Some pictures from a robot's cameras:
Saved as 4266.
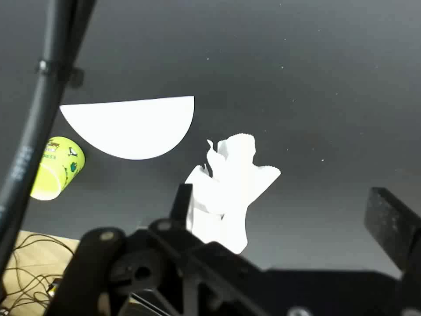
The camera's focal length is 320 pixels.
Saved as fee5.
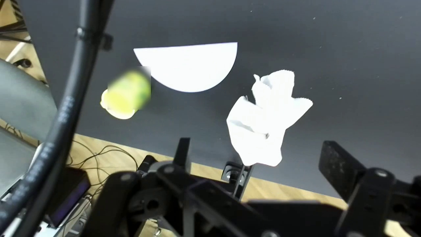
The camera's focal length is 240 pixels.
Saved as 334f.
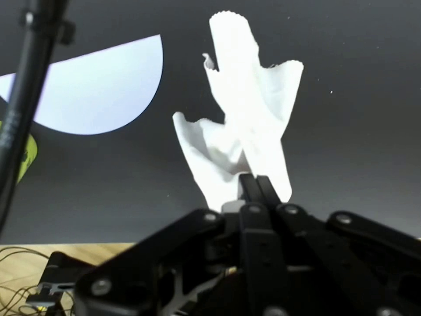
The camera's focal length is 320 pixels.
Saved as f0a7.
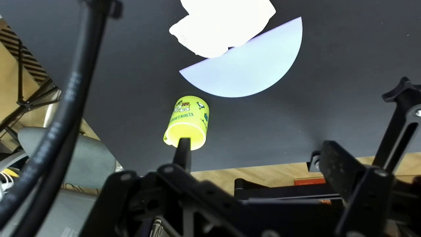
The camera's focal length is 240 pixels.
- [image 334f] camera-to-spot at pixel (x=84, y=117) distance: 19.4 inches
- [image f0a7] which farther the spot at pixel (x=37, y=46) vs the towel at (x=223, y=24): The spot at pixel (x=37, y=46)
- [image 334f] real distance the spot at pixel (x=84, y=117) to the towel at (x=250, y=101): 15.0 inches
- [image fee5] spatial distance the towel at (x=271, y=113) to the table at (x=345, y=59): 10.8 inches
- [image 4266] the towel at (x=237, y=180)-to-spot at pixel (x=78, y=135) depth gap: 11.1 inches
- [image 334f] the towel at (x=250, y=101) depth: 7.3 inches
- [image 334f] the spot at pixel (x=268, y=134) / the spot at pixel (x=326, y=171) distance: 17.1 inches
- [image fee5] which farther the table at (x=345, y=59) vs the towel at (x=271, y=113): The table
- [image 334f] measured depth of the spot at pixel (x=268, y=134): 7.1 inches
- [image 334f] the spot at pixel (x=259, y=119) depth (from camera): 7.2 inches
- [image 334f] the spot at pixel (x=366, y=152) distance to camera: 22.0 inches
